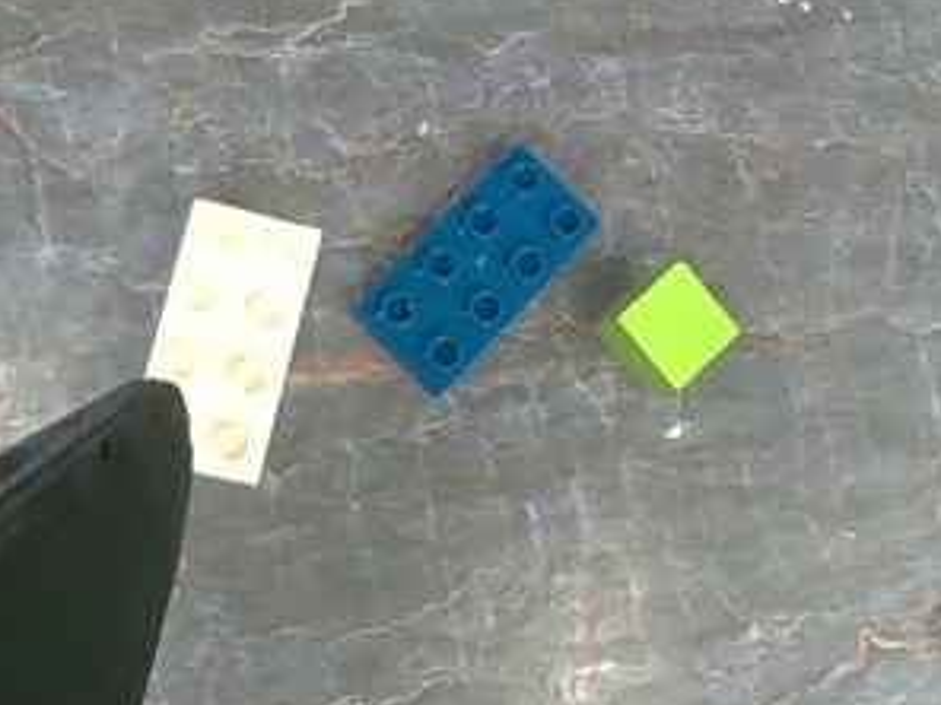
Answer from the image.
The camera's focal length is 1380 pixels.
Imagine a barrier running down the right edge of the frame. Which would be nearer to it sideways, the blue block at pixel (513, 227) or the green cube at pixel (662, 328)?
the green cube
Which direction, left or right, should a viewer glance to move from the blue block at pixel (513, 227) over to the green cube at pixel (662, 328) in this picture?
right
